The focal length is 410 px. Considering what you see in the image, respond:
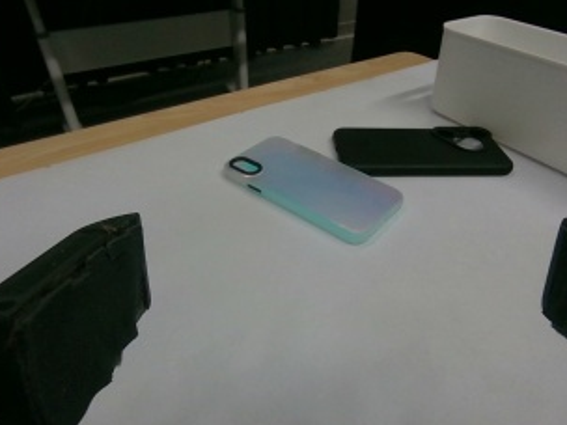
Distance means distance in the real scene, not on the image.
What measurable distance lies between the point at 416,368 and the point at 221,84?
203.0 centimetres

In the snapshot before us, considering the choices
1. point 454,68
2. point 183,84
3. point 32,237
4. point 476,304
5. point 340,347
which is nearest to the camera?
point 340,347

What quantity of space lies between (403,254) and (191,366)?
0.16 m

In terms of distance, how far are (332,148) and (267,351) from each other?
232 millimetres

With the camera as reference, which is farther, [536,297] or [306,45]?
[306,45]

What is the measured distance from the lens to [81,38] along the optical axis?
4.836 ft

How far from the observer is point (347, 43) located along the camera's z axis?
2.67m

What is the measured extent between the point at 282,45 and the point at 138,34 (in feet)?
3.62

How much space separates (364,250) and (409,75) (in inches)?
14.42

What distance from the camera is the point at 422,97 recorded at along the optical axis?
0.50 m

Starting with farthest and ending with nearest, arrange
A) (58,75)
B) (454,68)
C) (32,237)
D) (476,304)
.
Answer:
1. (58,75)
2. (454,68)
3. (32,237)
4. (476,304)

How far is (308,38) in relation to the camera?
100.93 inches

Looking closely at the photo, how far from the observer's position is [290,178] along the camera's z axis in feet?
1.12

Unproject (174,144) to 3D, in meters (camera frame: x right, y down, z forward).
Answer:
(-0.106, -0.066, 0.402)

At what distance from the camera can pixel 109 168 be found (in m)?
0.37

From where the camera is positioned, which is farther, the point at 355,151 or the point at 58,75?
the point at 58,75

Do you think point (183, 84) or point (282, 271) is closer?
point (282, 271)

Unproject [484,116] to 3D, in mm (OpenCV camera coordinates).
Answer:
(209, -100, 410)

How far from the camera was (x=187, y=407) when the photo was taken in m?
0.20

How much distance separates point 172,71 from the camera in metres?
2.17

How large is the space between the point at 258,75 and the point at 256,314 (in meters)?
2.12

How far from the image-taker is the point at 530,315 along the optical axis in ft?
0.80

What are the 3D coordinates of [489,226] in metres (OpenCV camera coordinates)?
(0.163, 0.011, 0.310)
